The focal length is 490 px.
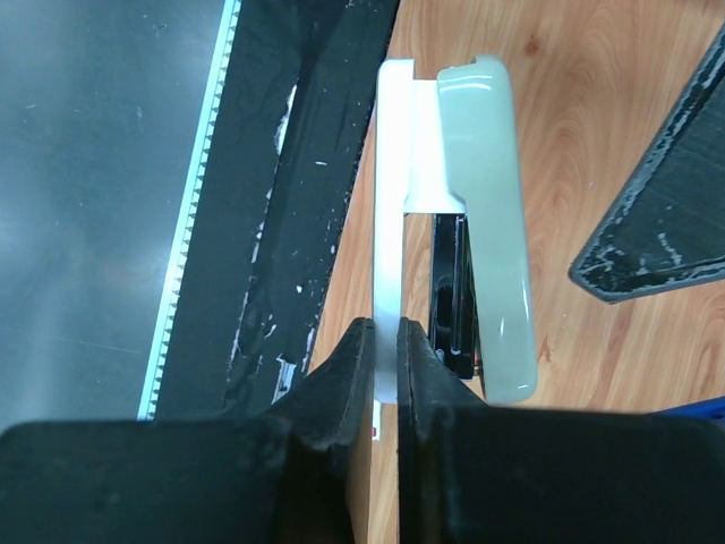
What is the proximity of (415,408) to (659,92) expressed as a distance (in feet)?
1.466

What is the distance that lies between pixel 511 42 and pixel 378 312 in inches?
13.54

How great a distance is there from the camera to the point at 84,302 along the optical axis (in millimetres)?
408

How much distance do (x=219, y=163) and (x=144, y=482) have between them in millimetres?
390

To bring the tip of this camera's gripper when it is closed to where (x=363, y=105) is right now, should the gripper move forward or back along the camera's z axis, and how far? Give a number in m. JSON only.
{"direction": "forward", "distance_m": 0.247}

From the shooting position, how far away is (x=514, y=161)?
0.434ft

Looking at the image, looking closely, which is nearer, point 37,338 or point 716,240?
point 716,240

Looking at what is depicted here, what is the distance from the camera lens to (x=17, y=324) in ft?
1.340

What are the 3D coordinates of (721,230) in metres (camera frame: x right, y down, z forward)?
(0.075, -0.009, 0.098)

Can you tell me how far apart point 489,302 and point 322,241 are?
283 millimetres

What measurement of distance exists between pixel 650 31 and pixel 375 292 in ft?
1.340

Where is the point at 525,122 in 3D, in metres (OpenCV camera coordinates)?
(0.138, -0.126, 0.404)

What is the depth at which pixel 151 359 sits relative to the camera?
41.6 centimetres

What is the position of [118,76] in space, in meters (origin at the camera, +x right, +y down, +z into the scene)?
(-0.190, -0.153, 0.385)

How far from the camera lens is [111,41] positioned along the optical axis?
15.02 inches

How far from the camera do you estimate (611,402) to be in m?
0.442

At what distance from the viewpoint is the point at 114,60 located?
38.3 cm

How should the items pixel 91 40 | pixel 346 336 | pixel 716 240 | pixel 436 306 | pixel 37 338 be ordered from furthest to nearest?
pixel 37 338, pixel 91 40, pixel 436 306, pixel 346 336, pixel 716 240

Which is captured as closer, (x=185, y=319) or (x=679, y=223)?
(x=679, y=223)

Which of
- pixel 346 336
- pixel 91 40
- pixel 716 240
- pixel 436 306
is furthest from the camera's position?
pixel 91 40

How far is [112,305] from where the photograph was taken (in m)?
0.409

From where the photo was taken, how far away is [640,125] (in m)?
0.407

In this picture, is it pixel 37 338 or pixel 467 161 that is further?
pixel 37 338

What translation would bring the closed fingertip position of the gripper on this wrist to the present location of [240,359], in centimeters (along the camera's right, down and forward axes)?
(-10.4, 5.8, 27.1)

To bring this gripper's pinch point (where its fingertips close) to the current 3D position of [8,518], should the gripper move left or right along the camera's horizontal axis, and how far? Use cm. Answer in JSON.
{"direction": "left", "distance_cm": 2.3}

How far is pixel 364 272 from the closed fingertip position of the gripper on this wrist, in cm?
26.9

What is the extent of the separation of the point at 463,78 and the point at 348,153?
27.8 cm
